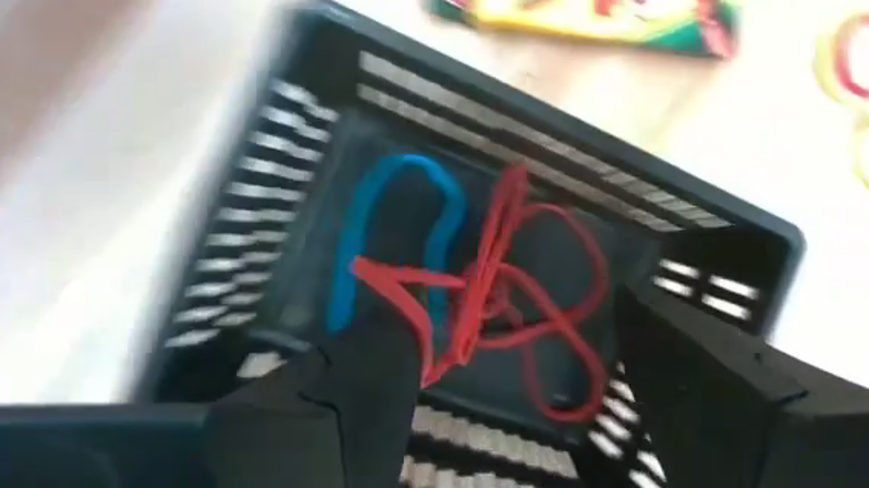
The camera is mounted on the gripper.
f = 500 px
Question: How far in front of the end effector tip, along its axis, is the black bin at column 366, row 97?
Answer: Around 6.2 cm forward.

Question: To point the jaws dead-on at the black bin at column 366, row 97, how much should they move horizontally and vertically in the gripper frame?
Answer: Move 4.6 cm to the left and 3.7 cm up.

